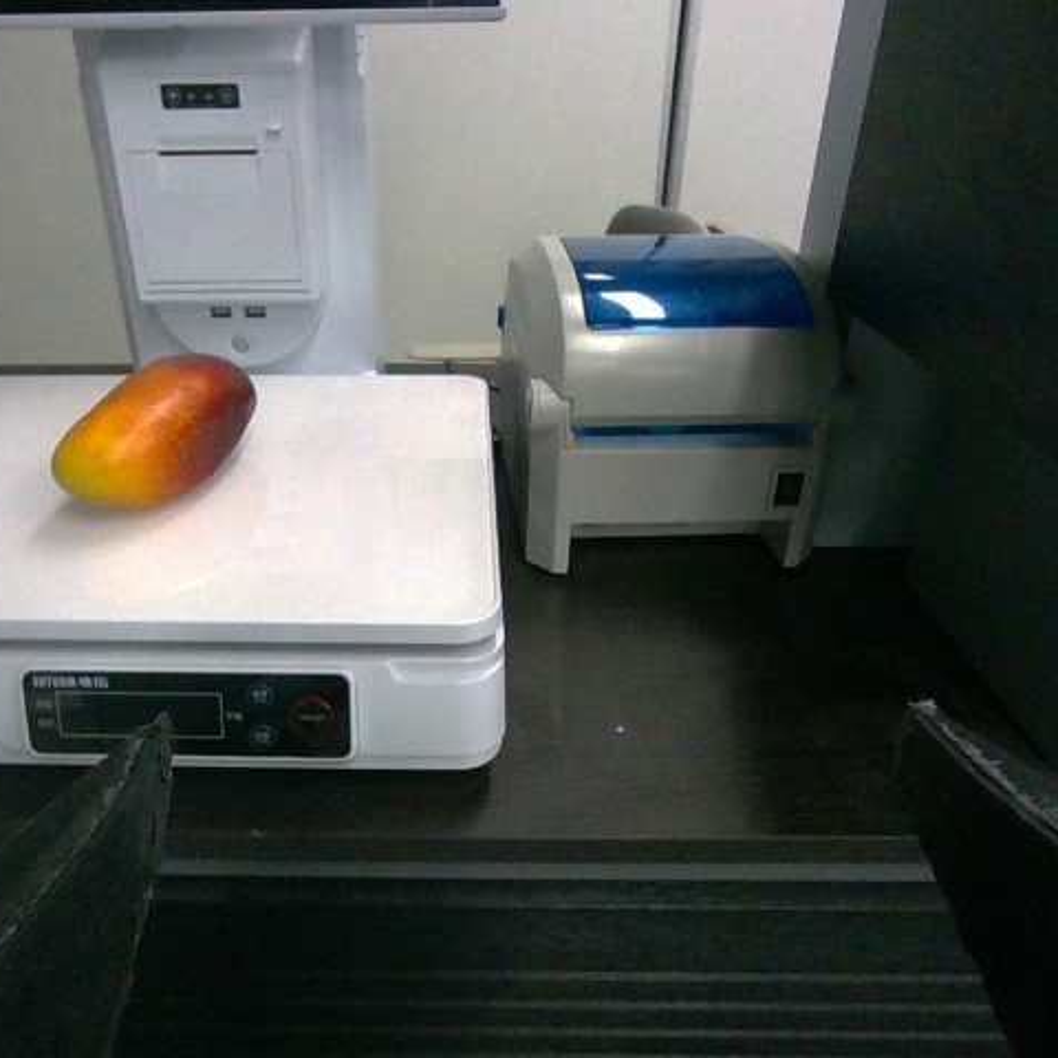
Is the breadth of the dark red mango at <155, 430> smaller than 1 inch? True or false?
false

Which one is deeper in the image, the white kiosk at <230, 186> or the grey-white printer at <668, 397>?
white kiosk

Range to the dark red mango at <155, 430>? (Unit: inches) Number only.
16.0

